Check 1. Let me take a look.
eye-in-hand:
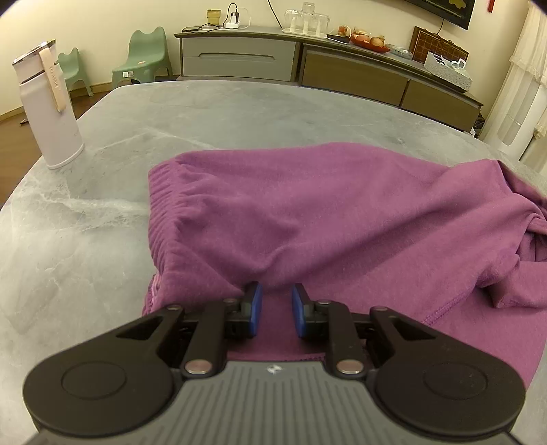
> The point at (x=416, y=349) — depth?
6.5 cm
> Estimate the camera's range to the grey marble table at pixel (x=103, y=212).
21.5 cm
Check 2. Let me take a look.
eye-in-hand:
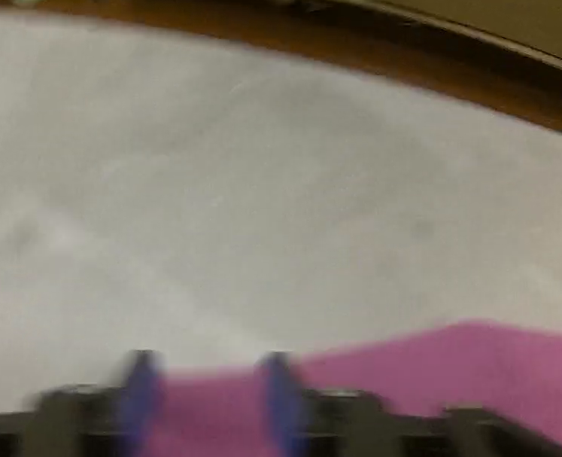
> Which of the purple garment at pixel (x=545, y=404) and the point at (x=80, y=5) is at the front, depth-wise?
the purple garment at pixel (x=545, y=404)
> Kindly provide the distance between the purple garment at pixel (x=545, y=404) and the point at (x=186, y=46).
35.8 cm
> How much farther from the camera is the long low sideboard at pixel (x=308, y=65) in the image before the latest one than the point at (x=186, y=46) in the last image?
71.2 cm
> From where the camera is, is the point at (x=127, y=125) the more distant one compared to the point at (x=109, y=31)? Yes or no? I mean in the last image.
no
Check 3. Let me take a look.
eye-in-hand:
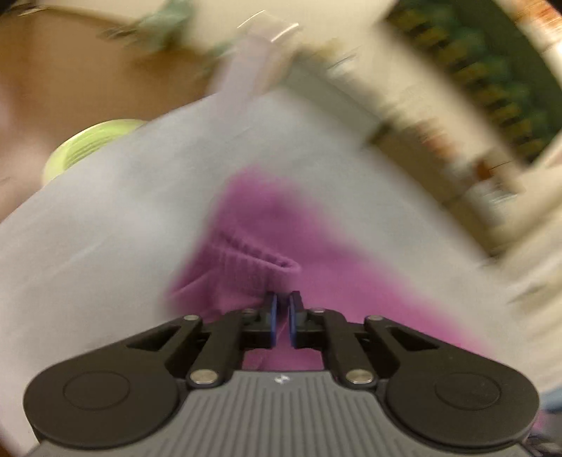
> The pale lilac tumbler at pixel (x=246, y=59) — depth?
27.1 cm
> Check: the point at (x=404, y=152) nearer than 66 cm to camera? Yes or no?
no
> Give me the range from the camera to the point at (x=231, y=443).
4.1 cm
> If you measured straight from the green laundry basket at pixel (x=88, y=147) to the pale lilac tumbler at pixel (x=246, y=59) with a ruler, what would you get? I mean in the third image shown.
46.2 cm
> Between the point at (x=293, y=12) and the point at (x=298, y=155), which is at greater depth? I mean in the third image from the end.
the point at (x=293, y=12)
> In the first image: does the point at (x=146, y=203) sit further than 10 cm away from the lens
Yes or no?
yes
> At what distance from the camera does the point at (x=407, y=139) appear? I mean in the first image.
37.1 cm
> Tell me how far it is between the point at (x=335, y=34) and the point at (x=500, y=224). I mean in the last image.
168.0 cm
